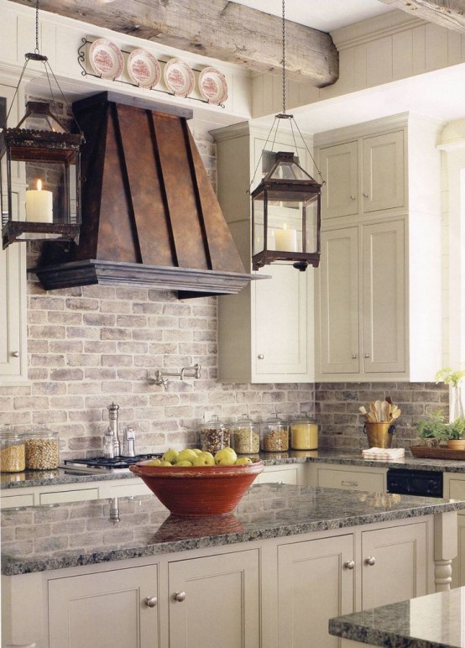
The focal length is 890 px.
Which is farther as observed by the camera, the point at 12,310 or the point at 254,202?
the point at 12,310

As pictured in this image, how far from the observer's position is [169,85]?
526 centimetres

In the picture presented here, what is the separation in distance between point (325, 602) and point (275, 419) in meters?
2.98

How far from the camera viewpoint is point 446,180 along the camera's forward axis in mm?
5781

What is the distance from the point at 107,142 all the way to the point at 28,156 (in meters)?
1.70

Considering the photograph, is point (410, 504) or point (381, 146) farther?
point (381, 146)

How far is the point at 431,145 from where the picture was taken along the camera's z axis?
5.72m

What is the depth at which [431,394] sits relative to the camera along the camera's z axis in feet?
18.9

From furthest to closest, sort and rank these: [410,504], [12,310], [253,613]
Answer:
[12,310] > [410,504] > [253,613]

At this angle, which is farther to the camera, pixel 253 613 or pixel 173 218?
pixel 173 218

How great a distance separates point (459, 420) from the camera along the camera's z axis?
5266mm

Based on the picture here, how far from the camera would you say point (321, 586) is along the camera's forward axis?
3.03m

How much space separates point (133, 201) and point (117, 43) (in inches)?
35.5

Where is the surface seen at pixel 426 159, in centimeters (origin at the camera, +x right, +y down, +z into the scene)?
(124, -105, 569)

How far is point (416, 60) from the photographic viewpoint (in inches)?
190

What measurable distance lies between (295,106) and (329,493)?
9.02 ft

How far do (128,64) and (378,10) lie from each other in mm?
1433

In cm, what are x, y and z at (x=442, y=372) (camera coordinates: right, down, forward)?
(130, 30, 551)

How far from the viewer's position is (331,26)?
17.0ft

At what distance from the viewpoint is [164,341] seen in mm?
5664

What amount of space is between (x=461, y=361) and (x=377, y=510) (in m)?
2.73

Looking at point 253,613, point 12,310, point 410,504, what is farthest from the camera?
point 12,310

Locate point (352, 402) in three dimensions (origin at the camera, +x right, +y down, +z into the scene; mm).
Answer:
(834, 547, 6211)
